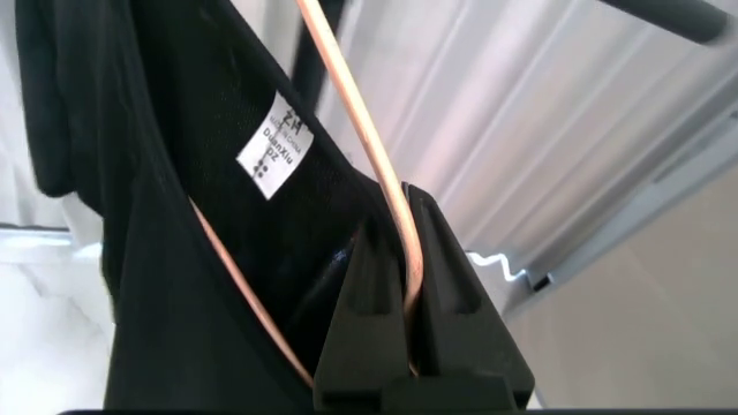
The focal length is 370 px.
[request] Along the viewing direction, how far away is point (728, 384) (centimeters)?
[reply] 89.6
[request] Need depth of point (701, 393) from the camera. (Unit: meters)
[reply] 0.935
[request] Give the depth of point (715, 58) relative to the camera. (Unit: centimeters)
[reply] 98.2
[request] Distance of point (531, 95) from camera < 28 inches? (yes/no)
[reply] No
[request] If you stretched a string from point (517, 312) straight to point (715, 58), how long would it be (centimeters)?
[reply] 101.2
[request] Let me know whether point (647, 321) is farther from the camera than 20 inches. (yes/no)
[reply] Yes
